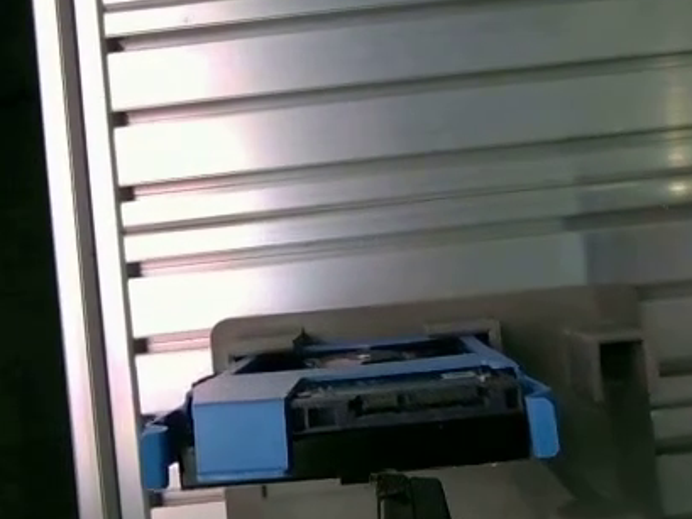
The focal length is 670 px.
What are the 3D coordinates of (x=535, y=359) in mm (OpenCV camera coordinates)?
(96, 50, 335)

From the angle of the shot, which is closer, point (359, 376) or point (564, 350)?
point (359, 376)

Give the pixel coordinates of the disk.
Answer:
(356,403)

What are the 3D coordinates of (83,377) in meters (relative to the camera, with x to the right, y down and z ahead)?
(-0.135, 0.061, 0.352)

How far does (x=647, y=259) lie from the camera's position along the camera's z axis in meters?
0.338

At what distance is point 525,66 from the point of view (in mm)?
341

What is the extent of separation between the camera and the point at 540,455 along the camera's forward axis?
179 mm

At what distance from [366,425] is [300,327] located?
0.507 ft

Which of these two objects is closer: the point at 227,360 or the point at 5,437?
the point at 227,360

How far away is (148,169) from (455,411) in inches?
9.01

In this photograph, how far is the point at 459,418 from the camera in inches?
7.47

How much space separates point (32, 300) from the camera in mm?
1164

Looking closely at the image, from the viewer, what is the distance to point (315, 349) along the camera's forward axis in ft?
1.047

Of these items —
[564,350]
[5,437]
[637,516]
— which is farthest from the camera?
[5,437]

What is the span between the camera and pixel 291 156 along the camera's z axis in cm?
34.8

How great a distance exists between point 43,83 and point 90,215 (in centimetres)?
7.4

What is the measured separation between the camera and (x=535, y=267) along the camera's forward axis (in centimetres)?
34.0

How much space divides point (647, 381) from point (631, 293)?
54mm
